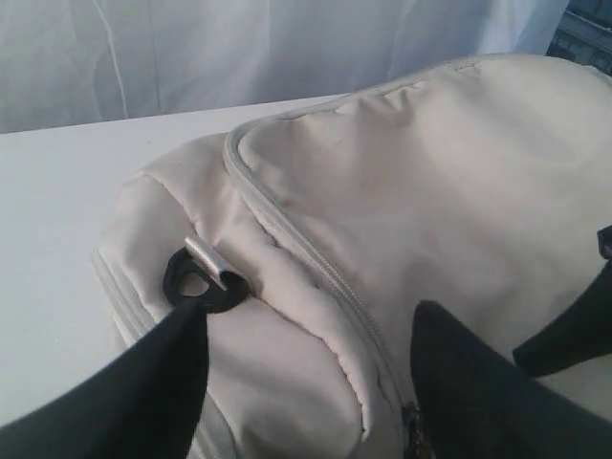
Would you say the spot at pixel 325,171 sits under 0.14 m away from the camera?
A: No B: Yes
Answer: A
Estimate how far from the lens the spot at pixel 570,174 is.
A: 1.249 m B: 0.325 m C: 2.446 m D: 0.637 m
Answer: B
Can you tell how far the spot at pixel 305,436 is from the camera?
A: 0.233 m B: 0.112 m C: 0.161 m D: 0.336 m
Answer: C
